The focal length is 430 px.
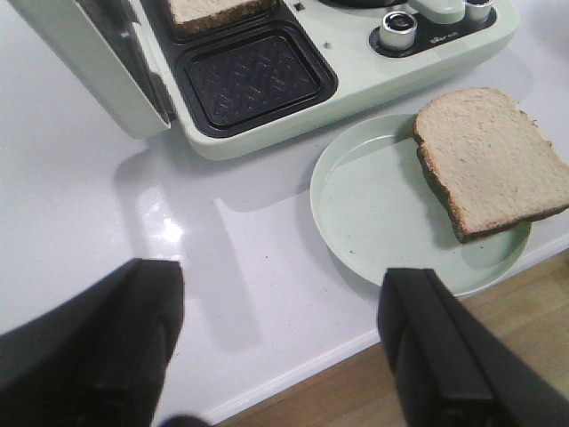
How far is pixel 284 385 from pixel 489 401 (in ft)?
0.922

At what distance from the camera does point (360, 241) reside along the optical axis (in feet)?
1.235

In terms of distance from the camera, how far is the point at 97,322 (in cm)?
8.3

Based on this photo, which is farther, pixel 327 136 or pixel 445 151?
pixel 327 136

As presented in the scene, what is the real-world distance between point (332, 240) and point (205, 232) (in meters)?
0.114

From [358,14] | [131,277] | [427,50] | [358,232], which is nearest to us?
[131,277]

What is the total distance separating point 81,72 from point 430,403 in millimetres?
268

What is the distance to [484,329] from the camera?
0.087 m

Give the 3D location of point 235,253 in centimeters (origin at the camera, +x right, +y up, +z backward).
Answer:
(-4.4, -5.2, -38.2)

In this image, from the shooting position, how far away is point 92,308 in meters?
0.086

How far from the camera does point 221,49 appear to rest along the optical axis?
0.442 m

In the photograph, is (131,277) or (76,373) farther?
(131,277)

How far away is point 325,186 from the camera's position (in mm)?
405

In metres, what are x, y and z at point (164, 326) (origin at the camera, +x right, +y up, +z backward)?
(-0.027, -0.029, -0.096)

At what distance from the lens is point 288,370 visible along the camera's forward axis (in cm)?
33.0

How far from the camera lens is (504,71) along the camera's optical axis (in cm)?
48.0

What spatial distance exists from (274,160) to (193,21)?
165 mm

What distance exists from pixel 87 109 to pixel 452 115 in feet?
1.243

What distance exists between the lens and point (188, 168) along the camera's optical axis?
0.433 meters

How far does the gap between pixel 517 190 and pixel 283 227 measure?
0.197 meters

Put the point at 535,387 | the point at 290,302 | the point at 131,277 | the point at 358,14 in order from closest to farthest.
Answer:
1. the point at 535,387
2. the point at 131,277
3. the point at 290,302
4. the point at 358,14

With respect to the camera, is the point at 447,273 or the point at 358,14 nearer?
the point at 447,273

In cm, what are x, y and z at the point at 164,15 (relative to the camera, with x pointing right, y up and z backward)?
(-12.9, 19.1, -47.1)
